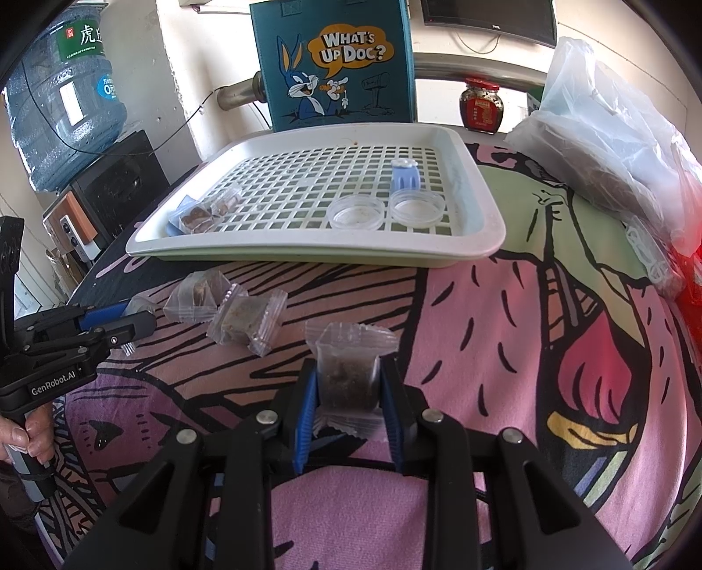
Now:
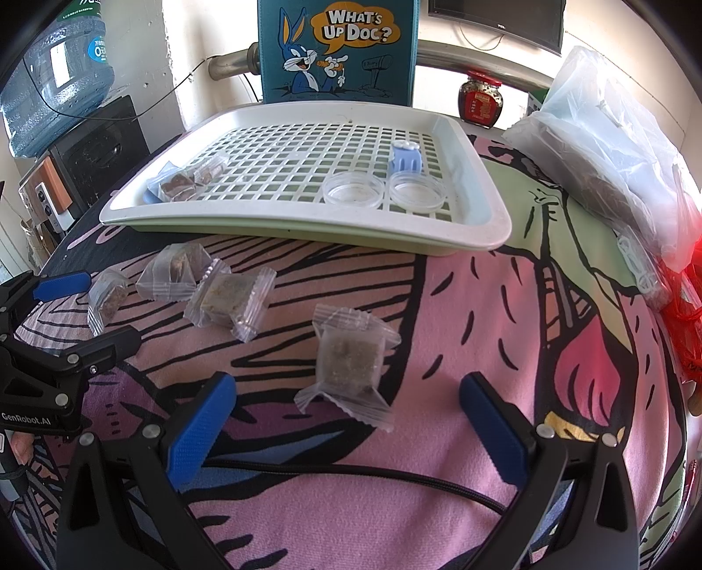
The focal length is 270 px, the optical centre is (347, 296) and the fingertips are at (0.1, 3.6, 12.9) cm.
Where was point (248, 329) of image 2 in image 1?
[264, 345]
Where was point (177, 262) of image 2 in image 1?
[199, 288]
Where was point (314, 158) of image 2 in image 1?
[321, 183]
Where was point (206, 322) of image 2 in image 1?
[227, 341]
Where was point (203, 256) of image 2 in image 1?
[223, 282]
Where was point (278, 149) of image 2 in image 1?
[289, 176]
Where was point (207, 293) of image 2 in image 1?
[226, 314]
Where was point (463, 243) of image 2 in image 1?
[455, 253]
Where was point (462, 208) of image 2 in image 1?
[461, 219]
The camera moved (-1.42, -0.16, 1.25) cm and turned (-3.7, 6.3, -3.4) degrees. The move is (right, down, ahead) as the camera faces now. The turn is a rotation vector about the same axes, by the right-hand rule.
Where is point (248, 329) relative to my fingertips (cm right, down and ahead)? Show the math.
Same point in image 1: (264, 345)
Lens distortion: small
Without the rotation = (264, 345) rotated by (3.7, -6.3, 3.4) degrees = (229, 323)
Disparity in x = 229 − 248 = -19 px
Pixels from centre = 229 − 347 = -118 px
Depth = (focal length × move right − pixels from centre × move ahead) ÷ disparity = (270 × (-1.42) − (-118) × 1.25) ÷ (-19) = (-383.4 − (-147.5)) ÷ (-19) = -235.9 ÷ (-19) = 12.4 cm
Right of the camera ≈ -4.8 cm
Down from the camera ≈ 1.6 cm
From the fingertips = (right, down, depth) − fingertips = (-4.8, 1.6, 12.4) − (0.1, 3.6, 12.9) = (-4.9, -2.0, -0.5) cm
If I closed now, would that point be between the fingertips? no
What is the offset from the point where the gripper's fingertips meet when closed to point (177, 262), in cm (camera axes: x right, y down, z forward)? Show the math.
Same point in image 1: (199, 288)
Lens distortion: too large to triangulate
Depth ≈ 12.5 cm
Right of the camera ≈ -9.3 cm
Down from the camera ≈ -1.8 cm
From the fingertips = (right, down, depth) − fingertips = (-9.3, -1.8, 12.5) − (0.1, 3.6, 12.9) = (-9.4, -5.4, -0.4) cm
If I closed now, would that point be between the fingertips? no
